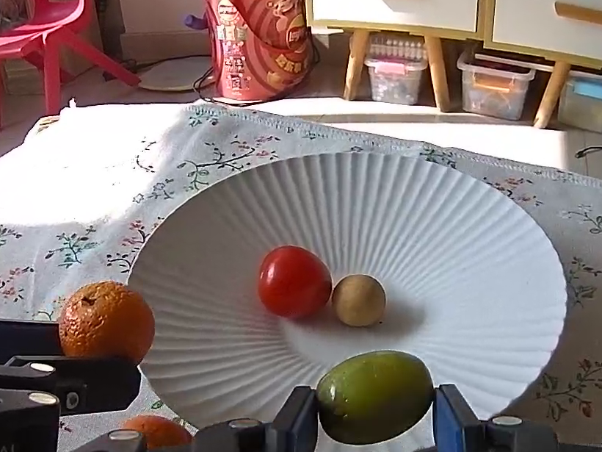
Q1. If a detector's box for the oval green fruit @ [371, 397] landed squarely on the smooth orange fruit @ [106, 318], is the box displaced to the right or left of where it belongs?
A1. Left

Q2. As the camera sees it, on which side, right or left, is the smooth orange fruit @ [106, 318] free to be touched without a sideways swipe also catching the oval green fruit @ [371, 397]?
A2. Left

